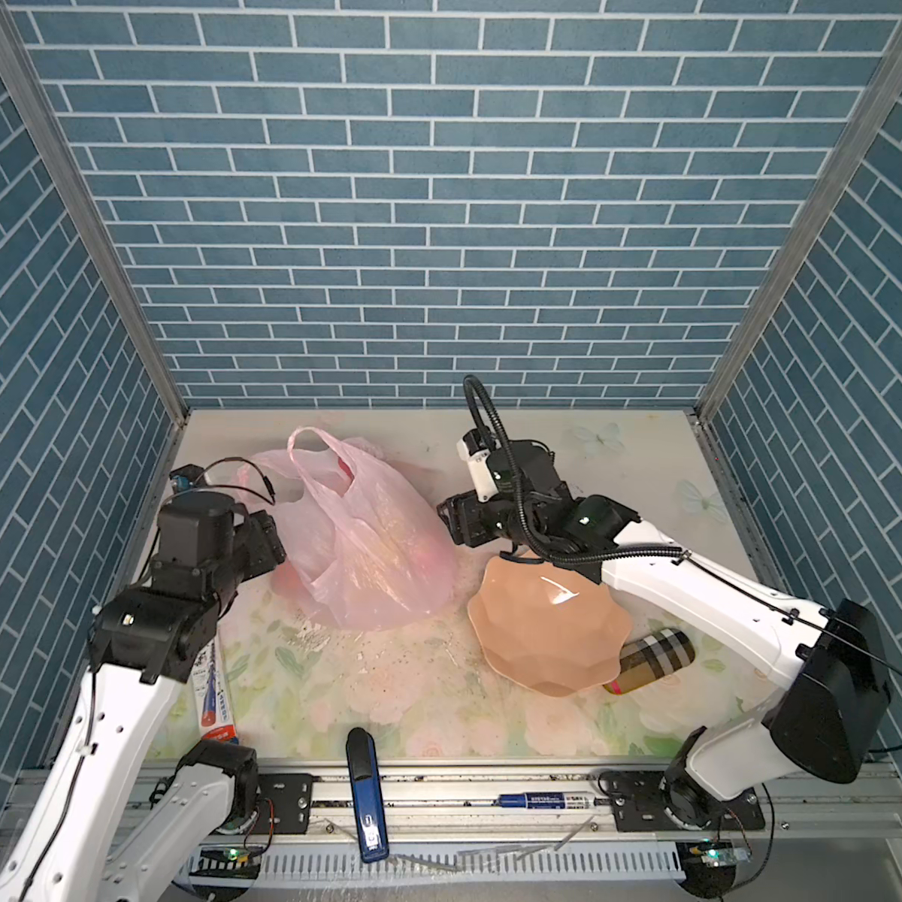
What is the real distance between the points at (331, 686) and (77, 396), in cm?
62.6
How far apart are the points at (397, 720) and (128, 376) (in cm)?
80.2
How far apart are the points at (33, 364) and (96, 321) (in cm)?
19.9
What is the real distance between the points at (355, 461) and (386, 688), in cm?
35.4
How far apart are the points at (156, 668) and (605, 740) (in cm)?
65.5
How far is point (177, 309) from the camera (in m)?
1.071
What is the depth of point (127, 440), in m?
1.067
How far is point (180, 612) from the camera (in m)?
0.468
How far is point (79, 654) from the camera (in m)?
0.923
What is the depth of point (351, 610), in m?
0.810
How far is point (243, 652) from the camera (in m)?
0.889
